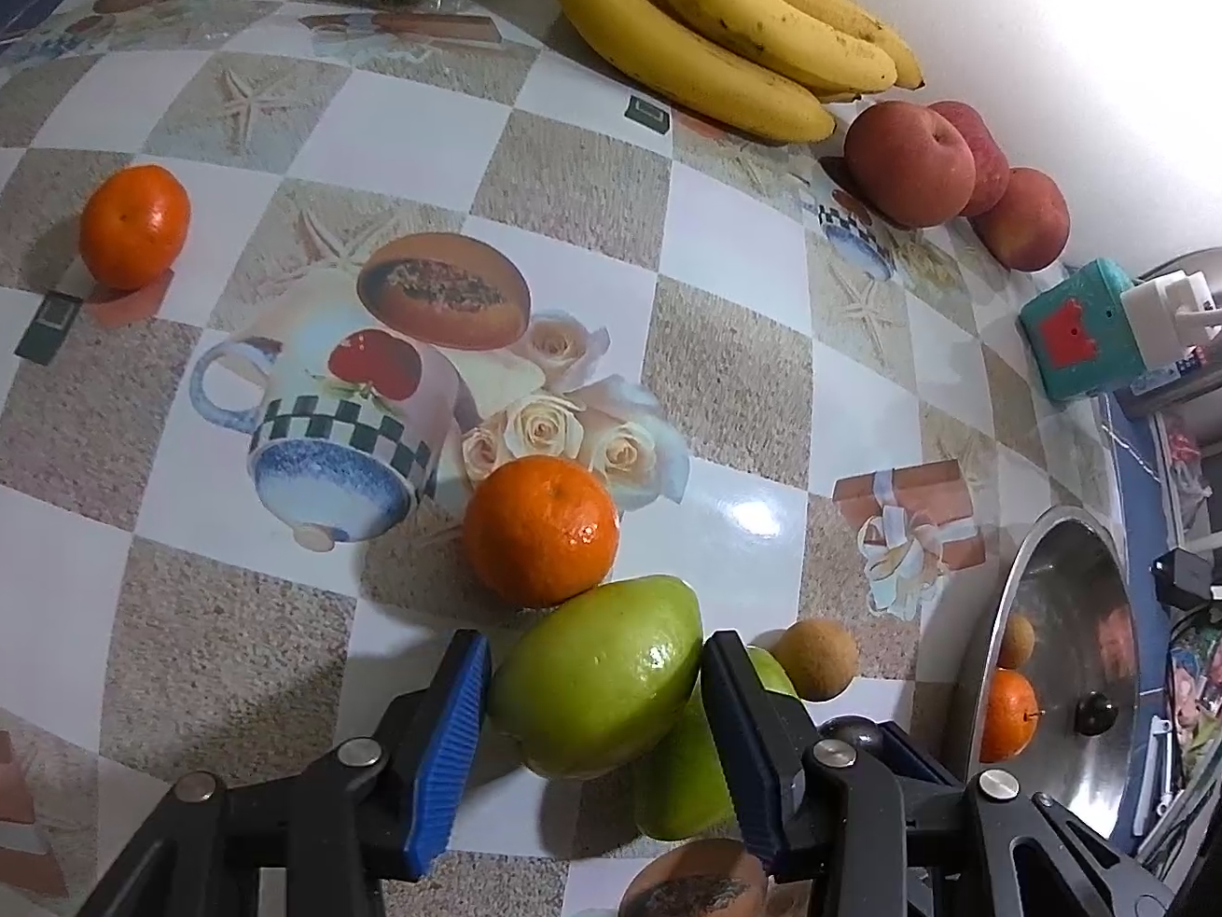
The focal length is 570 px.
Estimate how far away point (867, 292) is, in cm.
22.7
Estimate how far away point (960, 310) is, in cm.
26.0
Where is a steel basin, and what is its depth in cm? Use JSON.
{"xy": [1063, 578], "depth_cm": 23.7}
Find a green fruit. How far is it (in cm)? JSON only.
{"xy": [597, 680], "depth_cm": 11.1}
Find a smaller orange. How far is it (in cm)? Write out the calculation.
Pixel: (540, 520)
Edge pixels: (470, 563), (609, 496)
Apparent size = sqrt((609 - 470)^2 + (563 - 496)^2) = 154 px
True size: about 3.6 cm
Depth = focal length * true size / apparent size = 570 * 3.6 / 154 = 13.3 cm
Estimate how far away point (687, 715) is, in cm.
12.6
